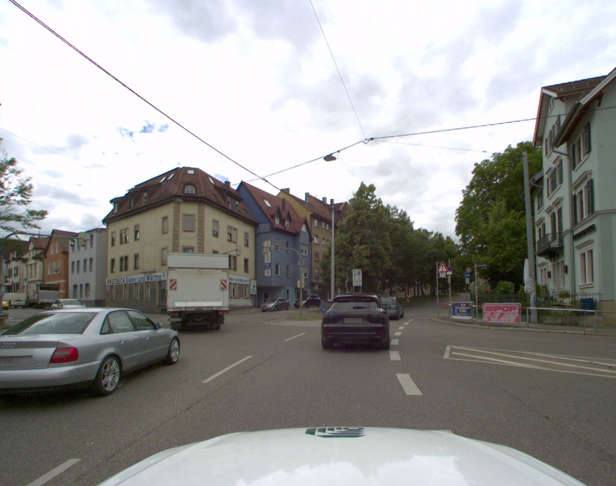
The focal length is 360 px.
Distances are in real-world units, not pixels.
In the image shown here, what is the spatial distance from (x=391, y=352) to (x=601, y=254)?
1449cm

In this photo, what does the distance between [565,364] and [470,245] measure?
110 feet

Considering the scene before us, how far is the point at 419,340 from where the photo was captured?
12.1m

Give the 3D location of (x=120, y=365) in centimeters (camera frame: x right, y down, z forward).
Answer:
(-311, 203, 596)

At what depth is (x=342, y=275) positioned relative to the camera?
3445 centimetres

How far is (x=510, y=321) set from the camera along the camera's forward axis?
16.3m

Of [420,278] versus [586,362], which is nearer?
[586,362]

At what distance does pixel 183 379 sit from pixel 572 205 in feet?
78.6

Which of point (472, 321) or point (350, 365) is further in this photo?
point (472, 321)

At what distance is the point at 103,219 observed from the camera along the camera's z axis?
46577mm

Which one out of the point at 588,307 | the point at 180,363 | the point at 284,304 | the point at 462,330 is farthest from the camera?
the point at 284,304

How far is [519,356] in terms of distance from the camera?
8577 millimetres

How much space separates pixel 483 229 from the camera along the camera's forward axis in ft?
128

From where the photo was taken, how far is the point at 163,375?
23.2 feet

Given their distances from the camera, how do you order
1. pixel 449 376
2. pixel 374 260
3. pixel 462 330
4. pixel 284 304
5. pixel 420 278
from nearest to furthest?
pixel 449 376, pixel 462 330, pixel 374 260, pixel 284 304, pixel 420 278

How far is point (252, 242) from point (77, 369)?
139 feet

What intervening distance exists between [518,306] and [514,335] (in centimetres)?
302

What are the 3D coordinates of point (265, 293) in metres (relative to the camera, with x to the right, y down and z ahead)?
(-5.78, 7.06, 49.73)

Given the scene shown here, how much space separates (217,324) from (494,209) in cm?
3226

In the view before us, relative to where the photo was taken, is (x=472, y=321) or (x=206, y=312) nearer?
(x=206, y=312)

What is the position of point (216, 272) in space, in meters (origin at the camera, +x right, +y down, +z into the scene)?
(-3.95, 1.32, 15.88)

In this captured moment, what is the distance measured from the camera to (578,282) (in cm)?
2032

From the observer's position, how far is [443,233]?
62474mm
